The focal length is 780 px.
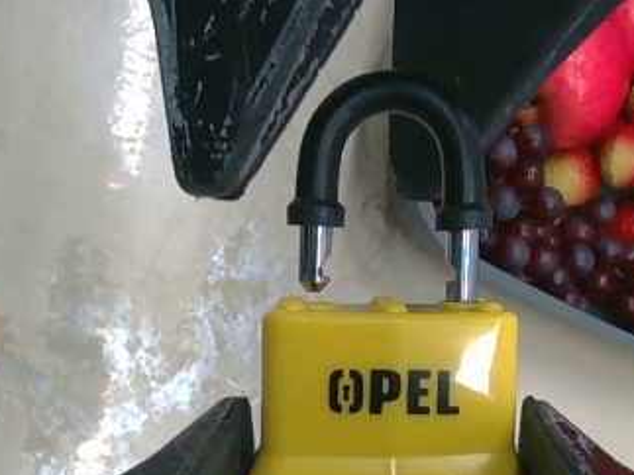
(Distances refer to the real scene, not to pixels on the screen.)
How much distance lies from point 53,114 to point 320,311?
29.8cm

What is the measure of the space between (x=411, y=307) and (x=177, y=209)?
0.286 meters

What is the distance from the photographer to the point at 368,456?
0.123 meters

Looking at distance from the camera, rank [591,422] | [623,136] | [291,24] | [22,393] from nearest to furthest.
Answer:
[291,24]
[22,393]
[623,136]
[591,422]

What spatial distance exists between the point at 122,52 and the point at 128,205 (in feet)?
0.250

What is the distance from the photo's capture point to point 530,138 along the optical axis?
430 millimetres

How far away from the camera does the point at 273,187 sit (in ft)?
1.401

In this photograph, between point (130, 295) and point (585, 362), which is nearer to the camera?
point (130, 295)

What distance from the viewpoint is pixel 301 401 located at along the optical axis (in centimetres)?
12.5

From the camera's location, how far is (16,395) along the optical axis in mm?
365

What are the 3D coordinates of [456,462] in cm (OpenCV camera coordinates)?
(2.3, 3.7, 12.3)

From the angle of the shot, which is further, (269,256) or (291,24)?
(269,256)

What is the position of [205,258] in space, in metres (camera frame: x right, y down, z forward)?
(-0.057, 0.011, 0.407)

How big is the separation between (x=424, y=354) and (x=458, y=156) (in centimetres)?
3.6

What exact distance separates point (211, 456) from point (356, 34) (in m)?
0.378

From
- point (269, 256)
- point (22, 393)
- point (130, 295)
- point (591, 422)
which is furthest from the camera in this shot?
point (591, 422)

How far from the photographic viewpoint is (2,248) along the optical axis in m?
0.372

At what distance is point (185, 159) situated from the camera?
0.128 metres

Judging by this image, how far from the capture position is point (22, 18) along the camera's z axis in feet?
1.278

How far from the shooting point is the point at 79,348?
0.378 metres

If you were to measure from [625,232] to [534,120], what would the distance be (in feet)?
0.324

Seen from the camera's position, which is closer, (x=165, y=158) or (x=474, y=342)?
(x=474, y=342)

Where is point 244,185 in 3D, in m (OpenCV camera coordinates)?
(-0.011, -0.008, 0.128)
